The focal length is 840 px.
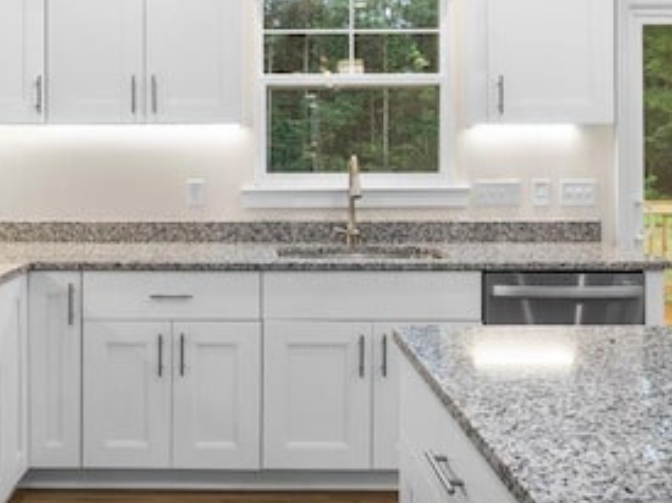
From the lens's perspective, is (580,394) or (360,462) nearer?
(580,394)

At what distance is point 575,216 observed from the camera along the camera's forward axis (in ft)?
12.9

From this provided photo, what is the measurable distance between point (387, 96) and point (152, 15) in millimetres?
1155

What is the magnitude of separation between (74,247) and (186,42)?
3.30 ft

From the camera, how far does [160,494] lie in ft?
10.7

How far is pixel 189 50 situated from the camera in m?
3.37

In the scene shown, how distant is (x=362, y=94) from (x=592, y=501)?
10.2ft

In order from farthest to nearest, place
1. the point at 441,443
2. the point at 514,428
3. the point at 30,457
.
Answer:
the point at 30,457, the point at 441,443, the point at 514,428

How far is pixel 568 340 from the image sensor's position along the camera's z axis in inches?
69.7

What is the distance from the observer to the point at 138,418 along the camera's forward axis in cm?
320

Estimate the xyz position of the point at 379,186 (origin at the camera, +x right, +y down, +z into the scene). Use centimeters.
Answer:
(19, -30, 384)

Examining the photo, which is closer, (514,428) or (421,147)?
(514,428)

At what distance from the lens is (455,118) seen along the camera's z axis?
12.7ft

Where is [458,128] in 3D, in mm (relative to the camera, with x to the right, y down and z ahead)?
(546, -569, 3859)

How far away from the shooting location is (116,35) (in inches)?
132

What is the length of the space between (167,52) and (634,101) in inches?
83.0

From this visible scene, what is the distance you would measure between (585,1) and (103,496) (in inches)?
108

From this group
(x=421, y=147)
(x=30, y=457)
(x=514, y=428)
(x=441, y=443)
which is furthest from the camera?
(x=421, y=147)

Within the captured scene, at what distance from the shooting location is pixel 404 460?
1860mm

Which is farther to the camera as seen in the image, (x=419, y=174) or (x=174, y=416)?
(x=419, y=174)

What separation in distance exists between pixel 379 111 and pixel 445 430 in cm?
260

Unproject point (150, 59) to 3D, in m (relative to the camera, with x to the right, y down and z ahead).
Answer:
(-0.77, -0.79, 3.36)

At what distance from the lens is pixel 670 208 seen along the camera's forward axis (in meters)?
4.02
